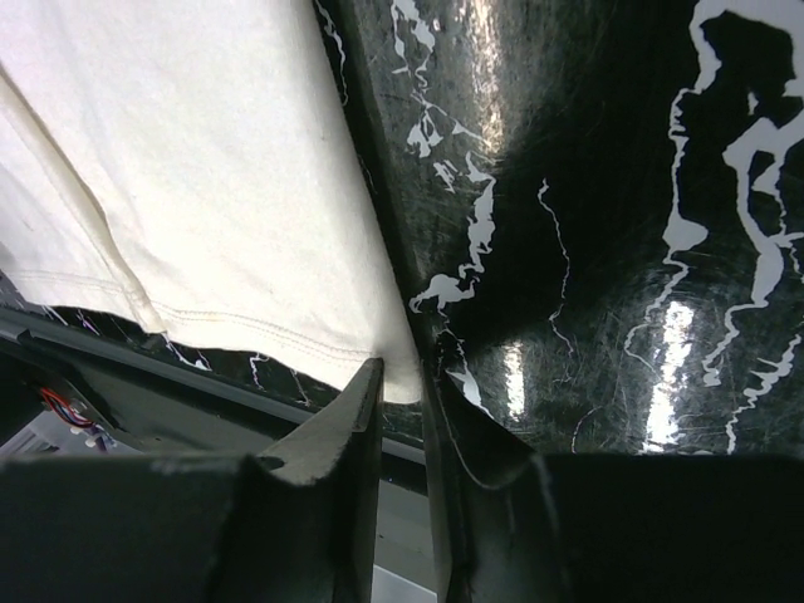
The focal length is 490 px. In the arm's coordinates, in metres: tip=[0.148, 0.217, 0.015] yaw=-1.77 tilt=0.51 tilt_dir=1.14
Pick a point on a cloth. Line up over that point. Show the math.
Cloth: at (185, 197)
Going straight down, the gripper lands at: (404, 366)
Offset right in the picture: about -0.073 m
Offset up in the picture: about 0.039 m
Picture right, in the arm's axes = (cos(yaw), sin(yaw)) = (cos(-1.77), sin(-1.77)) = (-0.198, -0.980)
Picture up, in the arm's axes = (-sin(yaw), cos(yaw)) = (0.980, -0.198)
Move = offset right * picture right + offset up * picture up = -0.073 * (-0.198, -0.980) + 0.039 * (0.980, -0.198) = (0.053, 0.064) m
New position = tip + move = (0.148, 0.217) + (0.053, 0.064) = (0.201, 0.281) m
Length of the move = sqrt(0.053^2 + 0.064^2) = 0.083 m
Lined up before moving (within 0.02 m)? 0.083 >= 0.02, so no
